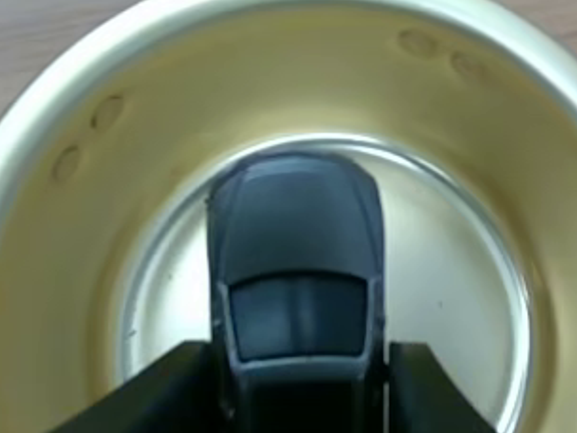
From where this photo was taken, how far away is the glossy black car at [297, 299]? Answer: 10.6 cm
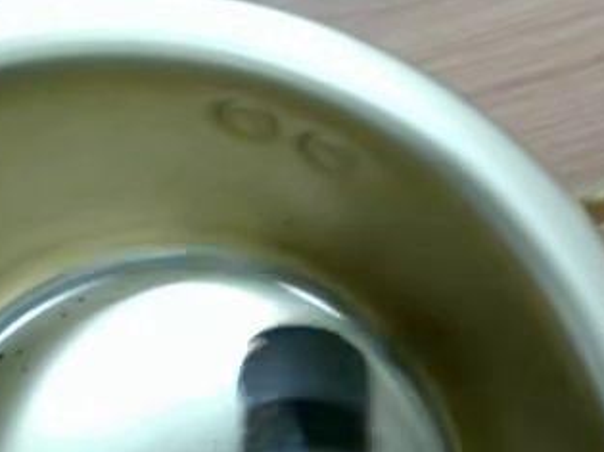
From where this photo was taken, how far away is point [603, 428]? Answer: 9.4 cm
